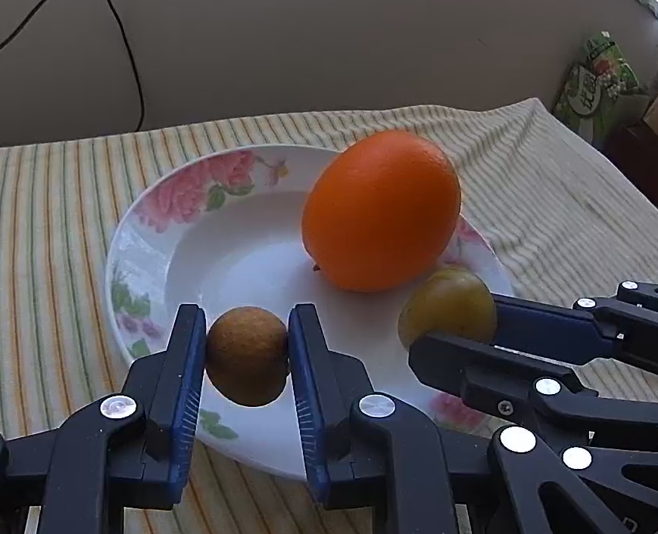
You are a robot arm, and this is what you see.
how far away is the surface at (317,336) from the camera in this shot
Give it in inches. 4.2 inches
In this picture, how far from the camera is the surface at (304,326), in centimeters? 11.1 centimeters
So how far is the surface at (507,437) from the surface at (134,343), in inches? 4.7 inches
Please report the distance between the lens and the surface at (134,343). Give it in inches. 5.7 inches
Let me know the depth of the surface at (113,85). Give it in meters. 0.412 meters
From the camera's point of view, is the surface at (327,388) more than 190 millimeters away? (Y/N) N
